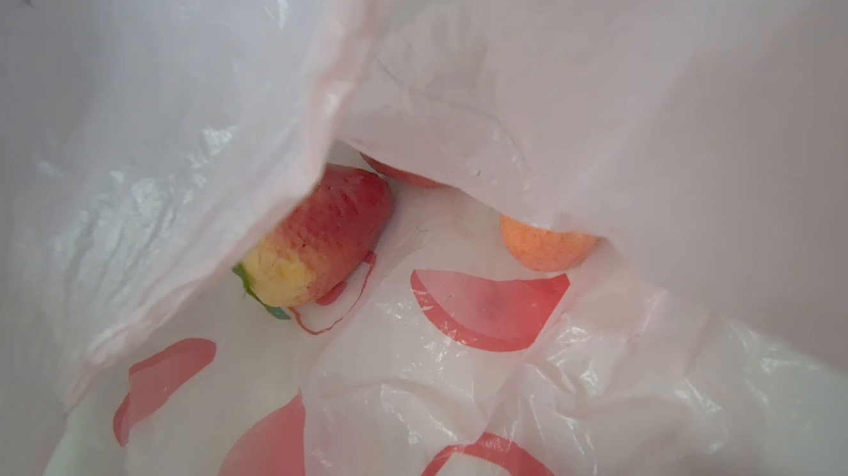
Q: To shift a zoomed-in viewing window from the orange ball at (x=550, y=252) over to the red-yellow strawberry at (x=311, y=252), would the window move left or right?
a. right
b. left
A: b
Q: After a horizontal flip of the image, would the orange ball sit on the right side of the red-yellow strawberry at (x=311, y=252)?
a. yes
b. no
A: b
